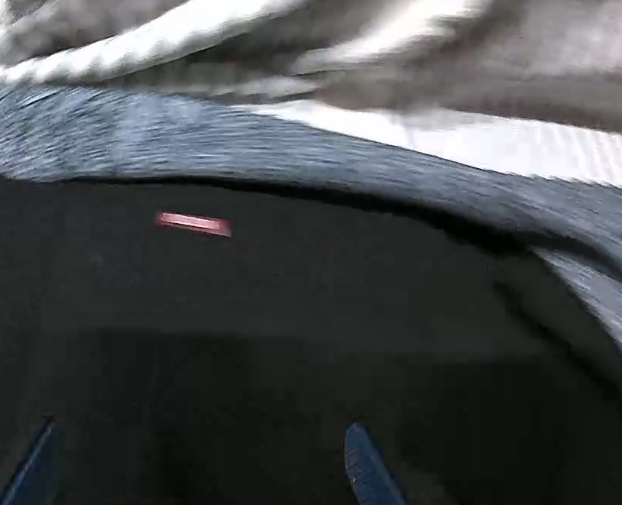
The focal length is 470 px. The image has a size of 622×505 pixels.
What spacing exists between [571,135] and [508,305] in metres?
0.151

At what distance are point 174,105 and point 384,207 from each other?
100 millimetres

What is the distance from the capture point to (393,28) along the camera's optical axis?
0.203 m

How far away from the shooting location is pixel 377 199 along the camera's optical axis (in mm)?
196

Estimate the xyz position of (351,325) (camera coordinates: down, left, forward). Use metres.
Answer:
(0.026, -0.015, 0.172)

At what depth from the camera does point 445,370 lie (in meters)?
0.173

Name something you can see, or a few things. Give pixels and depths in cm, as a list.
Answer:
- small red tag (192, 225): 17.6 cm
- heathered blue waistband (167, 134): 18.8 cm

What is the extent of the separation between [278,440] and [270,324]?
1.61 inches

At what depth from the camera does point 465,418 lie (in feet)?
0.554

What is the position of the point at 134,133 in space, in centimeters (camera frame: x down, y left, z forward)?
(-5.2, 7.2, 18.6)

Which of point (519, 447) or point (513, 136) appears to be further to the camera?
point (513, 136)

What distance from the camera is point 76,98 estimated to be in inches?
7.40

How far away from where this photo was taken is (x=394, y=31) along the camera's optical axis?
0.670 feet

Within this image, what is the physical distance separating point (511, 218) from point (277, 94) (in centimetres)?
13.3

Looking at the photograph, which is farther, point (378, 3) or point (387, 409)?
point (378, 3)

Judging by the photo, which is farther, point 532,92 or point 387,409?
point 532,92

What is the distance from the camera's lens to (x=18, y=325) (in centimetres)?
14.5

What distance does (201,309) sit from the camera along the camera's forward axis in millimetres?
163
